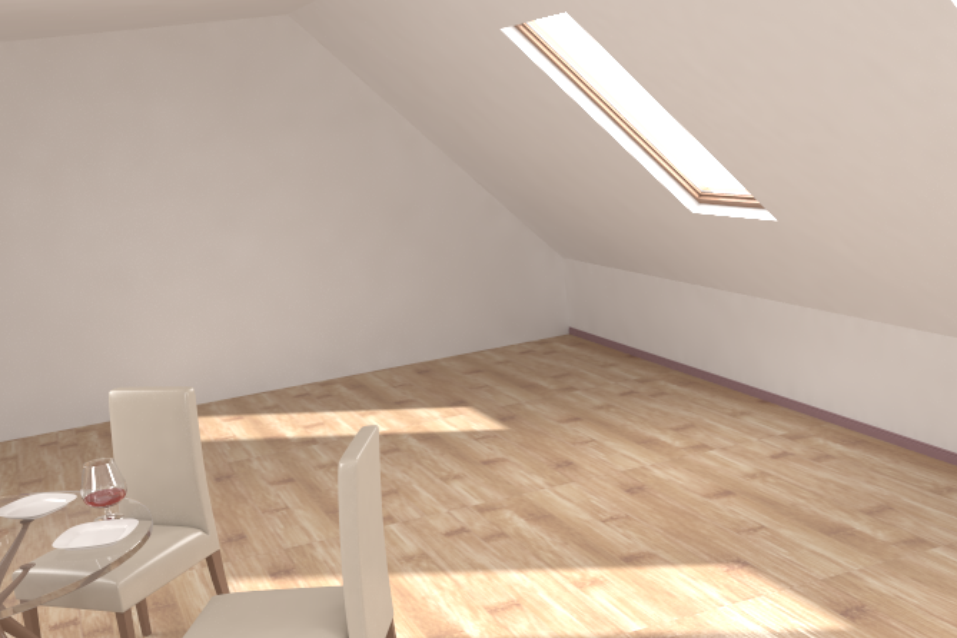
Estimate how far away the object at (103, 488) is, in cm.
389.7
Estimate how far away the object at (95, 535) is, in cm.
372.3
